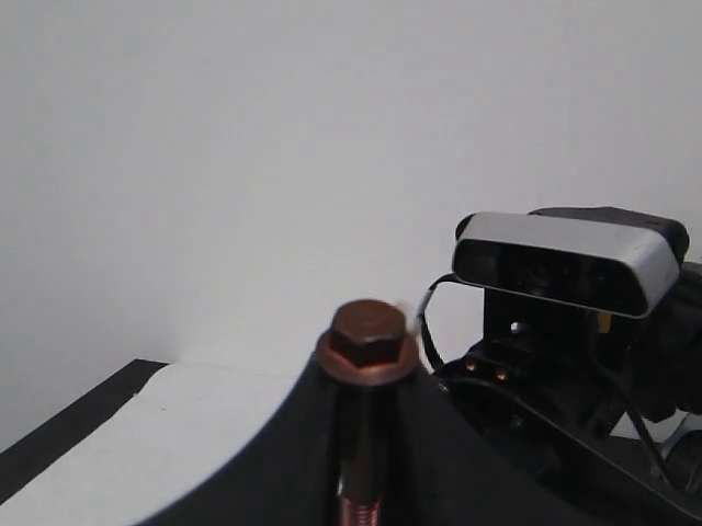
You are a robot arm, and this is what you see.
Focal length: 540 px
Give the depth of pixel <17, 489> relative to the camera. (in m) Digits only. 0.561
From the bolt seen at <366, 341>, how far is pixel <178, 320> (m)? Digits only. 0.766
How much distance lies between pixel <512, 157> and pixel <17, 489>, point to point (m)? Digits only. 0.635
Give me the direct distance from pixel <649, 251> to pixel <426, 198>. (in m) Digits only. 0.470
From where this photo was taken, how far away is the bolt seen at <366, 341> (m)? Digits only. 0.096
